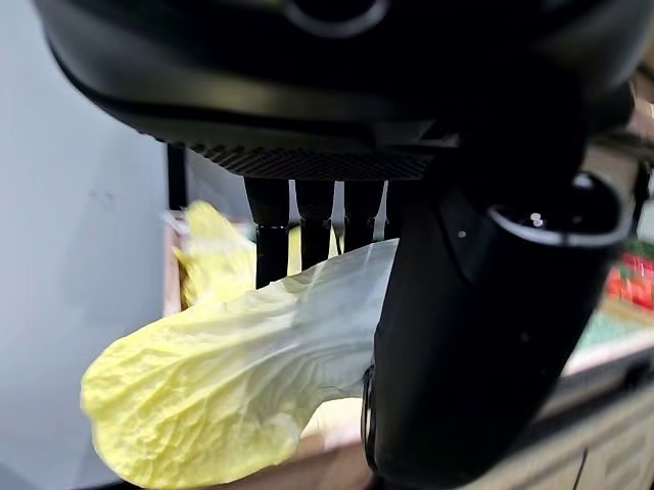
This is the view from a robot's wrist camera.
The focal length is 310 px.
More than 0.043 meters between the camera and the spot at pixel (374, 462)? (Y/N)
=> Y
What is the true 3D distance from the spot at pixel (349, 178) to the spot at pixel (374, 462)? In metres, please. Roughly is fine. Just the number.
=> 0.08
Given 0.04 meters, is the spot at pixel (408, 336) nearer the camera than that? (Y/N)
=> N
Between the spot at pixel (386, 356) and the spot at pixel (468, 227), which is nearer the lens?
=> spot at pixel (468, 227)
